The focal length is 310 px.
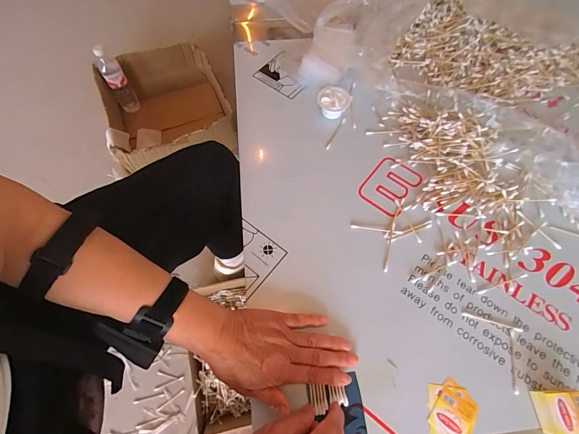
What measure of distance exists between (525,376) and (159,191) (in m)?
0.52

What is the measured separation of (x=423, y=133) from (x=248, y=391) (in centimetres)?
43.0

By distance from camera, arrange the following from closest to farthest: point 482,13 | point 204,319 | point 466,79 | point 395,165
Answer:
point 204,319
point 395,165
point 466,79
point 482,13

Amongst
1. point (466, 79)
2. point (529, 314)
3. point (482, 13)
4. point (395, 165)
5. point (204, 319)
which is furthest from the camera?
point (482, 13)

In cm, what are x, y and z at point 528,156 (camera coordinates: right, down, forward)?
(35.7, -9.0, 46.1)

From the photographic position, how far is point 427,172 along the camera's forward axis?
47.1 centimetres

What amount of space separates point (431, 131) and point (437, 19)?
29.6 centimetres

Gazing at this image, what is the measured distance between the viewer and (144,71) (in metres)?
1.07

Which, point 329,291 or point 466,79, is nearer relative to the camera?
point 329,291

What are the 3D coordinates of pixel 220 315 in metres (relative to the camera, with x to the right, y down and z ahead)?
(-0.077, 0.109, 0.342)

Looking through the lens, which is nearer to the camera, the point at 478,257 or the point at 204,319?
the point at 204,319

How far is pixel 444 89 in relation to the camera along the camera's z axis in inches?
20.61

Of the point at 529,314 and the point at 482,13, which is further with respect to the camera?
the point at 482,13

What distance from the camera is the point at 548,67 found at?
552 mm

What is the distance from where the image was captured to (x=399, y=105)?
1.697 ft

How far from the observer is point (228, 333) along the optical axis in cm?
33.6

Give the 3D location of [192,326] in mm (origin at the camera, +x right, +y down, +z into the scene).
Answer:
(-101, 113, 319)

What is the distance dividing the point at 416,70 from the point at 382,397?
0.53 meters

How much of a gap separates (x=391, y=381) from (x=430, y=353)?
59 millimetres

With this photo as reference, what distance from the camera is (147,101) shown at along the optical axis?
3.675 ft

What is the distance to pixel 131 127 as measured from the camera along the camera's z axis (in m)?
1.11

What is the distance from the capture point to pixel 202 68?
3.564ft

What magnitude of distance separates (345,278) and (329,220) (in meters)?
0.09
